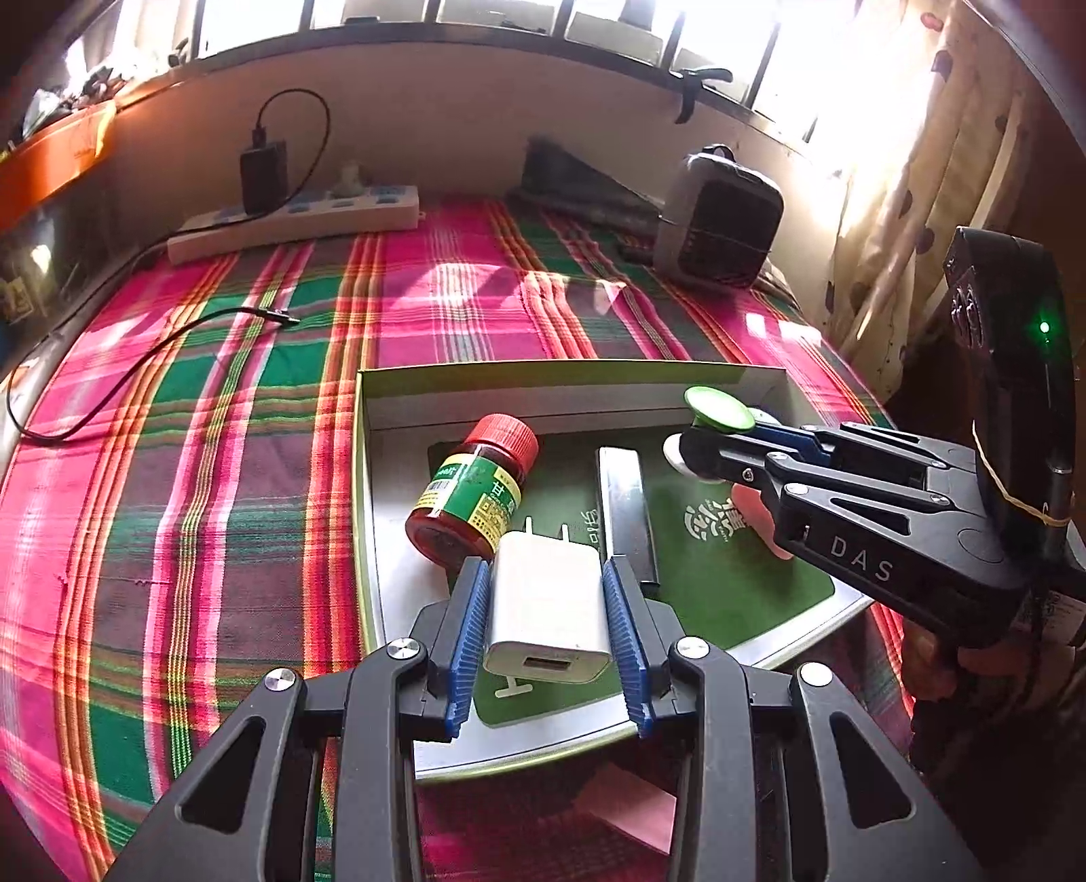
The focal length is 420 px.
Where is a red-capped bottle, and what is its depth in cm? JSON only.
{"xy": [458, 519], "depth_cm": 12.8}
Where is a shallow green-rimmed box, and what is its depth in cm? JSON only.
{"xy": [413, 414], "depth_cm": 17.6}
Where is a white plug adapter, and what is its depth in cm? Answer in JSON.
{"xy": [548, 617], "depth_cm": 10.5}
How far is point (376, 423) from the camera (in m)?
0.17
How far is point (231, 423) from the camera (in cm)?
16.2
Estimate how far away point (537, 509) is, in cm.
17.1
